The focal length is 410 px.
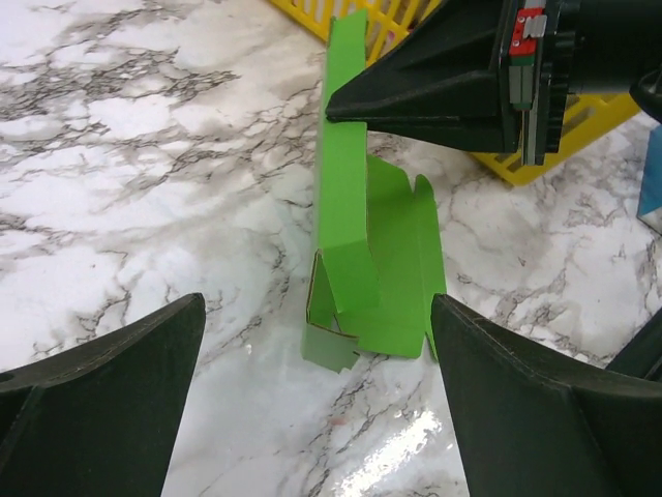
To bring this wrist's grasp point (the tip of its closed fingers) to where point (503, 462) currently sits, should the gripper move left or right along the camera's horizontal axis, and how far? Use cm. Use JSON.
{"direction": "right", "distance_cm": 4.3}

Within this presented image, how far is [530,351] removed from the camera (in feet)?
0.297

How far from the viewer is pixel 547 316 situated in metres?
0.341

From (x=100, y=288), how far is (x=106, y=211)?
0.179 ft

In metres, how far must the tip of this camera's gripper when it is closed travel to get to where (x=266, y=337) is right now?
0.124

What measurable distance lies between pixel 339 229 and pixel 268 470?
153 millimetres

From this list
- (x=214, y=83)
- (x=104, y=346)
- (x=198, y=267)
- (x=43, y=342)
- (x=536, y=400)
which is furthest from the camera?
(x=214, y=83)

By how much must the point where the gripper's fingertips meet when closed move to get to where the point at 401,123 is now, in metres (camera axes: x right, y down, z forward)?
(0.037, -0.078, 0.035)

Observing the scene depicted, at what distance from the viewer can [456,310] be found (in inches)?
4.84

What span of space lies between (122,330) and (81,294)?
0.165m

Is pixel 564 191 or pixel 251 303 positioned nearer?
pixel 251 303

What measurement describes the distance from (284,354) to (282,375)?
1.3 cm

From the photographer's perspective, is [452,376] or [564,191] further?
[564,191]

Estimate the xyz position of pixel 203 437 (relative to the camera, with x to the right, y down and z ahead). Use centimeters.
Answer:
(-7.3, 10.3, 22.6)

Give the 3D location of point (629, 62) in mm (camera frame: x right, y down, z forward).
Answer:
(108, -70, 146)

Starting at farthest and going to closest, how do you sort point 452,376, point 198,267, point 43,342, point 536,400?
point 198,267 → point 43,342 → point 452,376 → point 536,400

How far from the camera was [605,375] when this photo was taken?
76 mm

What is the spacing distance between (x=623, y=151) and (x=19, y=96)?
0.618 m

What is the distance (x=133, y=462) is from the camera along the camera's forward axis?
0.098 meters

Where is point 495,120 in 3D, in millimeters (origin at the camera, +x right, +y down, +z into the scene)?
(68, -56, 169)

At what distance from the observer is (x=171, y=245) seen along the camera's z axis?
10.65 inches

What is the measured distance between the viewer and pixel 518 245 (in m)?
0.368

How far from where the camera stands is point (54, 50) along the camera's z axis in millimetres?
313

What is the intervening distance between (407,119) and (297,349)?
0.159 metres

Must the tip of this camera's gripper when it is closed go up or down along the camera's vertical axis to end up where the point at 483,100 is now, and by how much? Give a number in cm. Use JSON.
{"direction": "up", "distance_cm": 7.7}

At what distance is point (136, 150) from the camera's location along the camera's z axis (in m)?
0.294

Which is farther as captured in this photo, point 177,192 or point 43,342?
point 177,192
